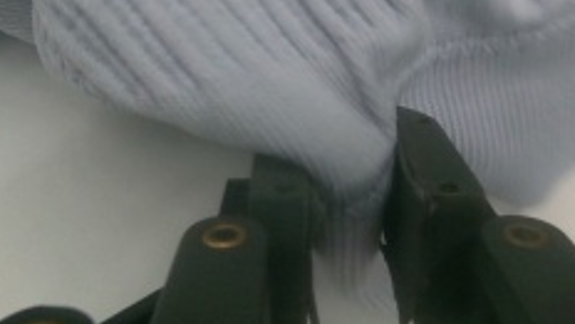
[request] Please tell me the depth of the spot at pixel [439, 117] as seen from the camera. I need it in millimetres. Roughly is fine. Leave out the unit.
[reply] 119
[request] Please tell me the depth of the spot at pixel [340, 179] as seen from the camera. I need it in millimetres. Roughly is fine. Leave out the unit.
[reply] 92
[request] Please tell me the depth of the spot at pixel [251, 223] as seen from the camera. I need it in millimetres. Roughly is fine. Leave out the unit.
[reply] 75
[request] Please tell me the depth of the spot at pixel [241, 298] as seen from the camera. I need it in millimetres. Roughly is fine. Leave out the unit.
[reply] 62
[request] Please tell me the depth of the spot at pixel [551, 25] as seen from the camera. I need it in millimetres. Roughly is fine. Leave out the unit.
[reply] 123
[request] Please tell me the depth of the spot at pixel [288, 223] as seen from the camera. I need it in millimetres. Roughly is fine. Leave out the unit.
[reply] 78
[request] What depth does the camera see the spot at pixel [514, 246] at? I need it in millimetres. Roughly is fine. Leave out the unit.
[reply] 70
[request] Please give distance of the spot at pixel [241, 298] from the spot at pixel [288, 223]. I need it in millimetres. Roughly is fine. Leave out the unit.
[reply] 18
